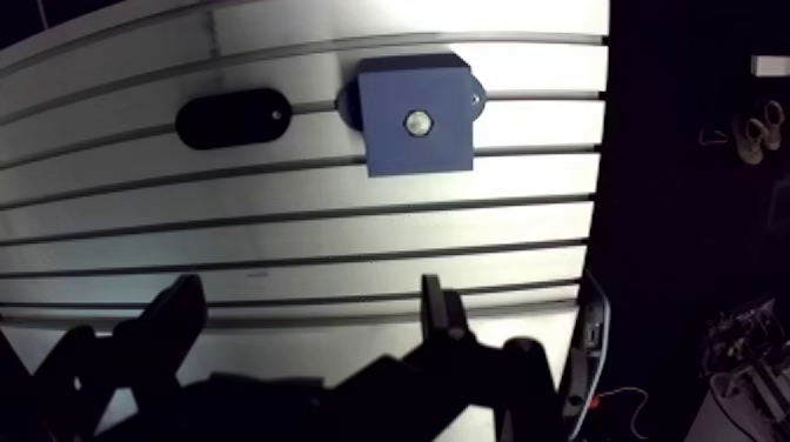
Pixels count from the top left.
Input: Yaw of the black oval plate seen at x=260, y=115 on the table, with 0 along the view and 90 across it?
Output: 90 deg
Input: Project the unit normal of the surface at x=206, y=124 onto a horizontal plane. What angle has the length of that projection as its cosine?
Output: 75 deg
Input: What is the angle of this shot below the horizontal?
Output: 61 deg
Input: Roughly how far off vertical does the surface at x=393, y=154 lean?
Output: 89 deg
